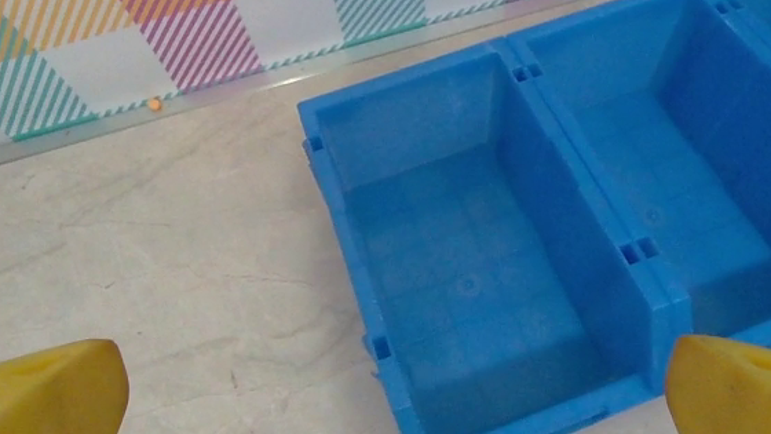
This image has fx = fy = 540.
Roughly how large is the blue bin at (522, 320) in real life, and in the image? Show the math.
Actual size: about 24.0 cm
Edges: (427, 64), (568, 430)
Size in pixels = sqrt((568 - 427)^2 + (430 - 64)^2) = 392 px
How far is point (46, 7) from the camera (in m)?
0.438
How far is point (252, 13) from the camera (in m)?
0.497
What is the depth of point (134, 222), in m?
0.460
